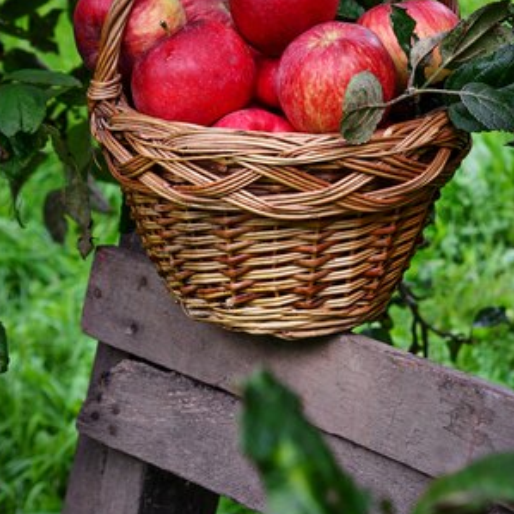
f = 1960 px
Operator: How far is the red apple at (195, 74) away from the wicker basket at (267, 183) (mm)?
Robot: 93 mm.
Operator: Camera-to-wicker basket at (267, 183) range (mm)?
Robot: 1147 mm.
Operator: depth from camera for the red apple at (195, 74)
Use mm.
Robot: 1198 mm.
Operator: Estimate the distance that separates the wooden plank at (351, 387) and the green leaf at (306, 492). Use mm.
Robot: 551 mm.
